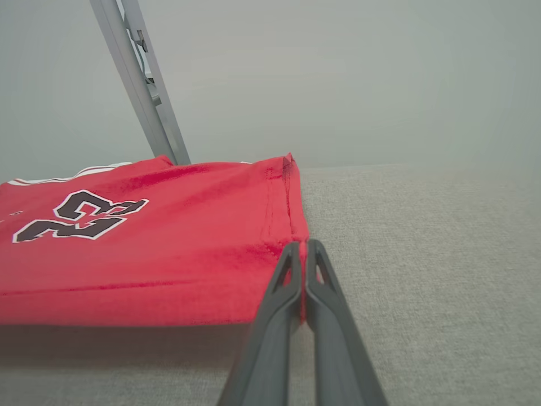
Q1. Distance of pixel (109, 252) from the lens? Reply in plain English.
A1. I'd estimate 18.9 cm.

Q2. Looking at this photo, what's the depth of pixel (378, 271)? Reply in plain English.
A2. Roughly 18.2 cm from the viewpoint.

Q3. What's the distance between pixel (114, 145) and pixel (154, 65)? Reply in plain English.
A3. My estimate is 19.6 cm.

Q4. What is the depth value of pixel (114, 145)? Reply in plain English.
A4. I'd say 63.8 cm.

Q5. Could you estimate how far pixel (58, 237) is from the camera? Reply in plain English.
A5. Estimated at 22.2 cm.

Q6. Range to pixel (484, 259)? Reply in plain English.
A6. Pixel (484, 259) sits about 18.1 cm away.

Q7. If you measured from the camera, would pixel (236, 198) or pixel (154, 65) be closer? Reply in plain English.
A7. Pixel (236, 198) is nearer.

